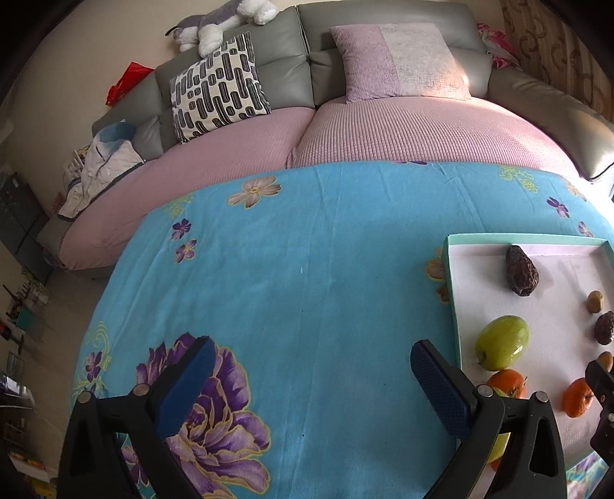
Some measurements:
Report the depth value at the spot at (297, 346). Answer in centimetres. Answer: Seen from the camera, the spot at (297, 346) lies at a depth of 19.4 cm.
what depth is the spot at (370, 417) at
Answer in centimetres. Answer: From the viewpoint of this photo, the spot at (370, 417) is 14.5 cm away.
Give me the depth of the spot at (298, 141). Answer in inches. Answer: The spot at (298, 141) sits 21.5 in from the camera.
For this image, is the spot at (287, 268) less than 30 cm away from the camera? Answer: yes
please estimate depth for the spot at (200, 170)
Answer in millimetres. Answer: Looking through the camera, the spot at (200, 170) is about 500 mm away.
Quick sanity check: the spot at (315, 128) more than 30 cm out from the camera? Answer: yes
